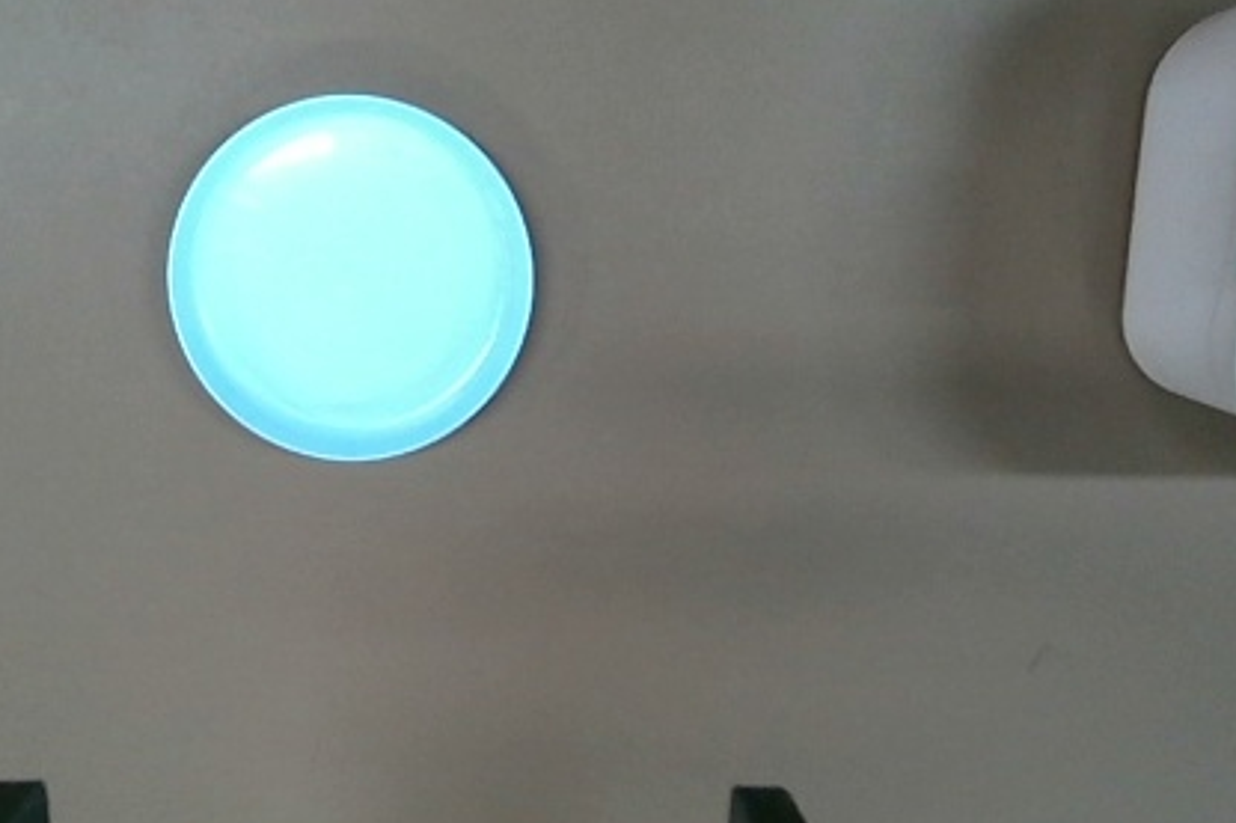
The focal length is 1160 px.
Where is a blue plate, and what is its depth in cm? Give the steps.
Position in the image: (349, 257)
Edges: (170, 277), (533, 277)
Apparent size = 533 - 170 = 363 px
Physical size ≈ 18.5 cm
Depth = focal length × physical size / apparent size = 1160 × 18.5 / 363 = 59.1 cm
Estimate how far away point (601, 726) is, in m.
0.65
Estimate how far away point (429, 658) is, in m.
0.64
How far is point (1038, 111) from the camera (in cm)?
59.3
